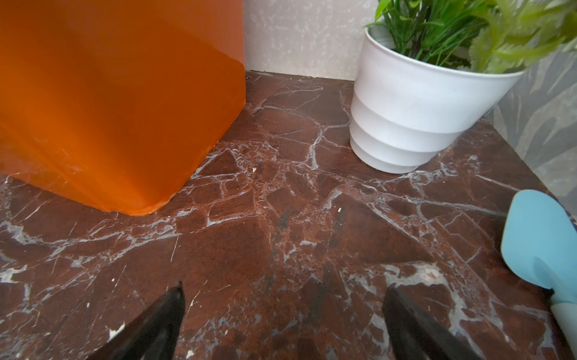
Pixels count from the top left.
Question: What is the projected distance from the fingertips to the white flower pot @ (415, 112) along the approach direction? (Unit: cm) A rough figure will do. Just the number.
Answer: 11

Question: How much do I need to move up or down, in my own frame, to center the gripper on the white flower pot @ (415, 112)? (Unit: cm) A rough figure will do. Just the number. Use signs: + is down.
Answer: -6

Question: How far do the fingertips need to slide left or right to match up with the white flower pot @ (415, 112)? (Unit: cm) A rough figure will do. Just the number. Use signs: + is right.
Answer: 11

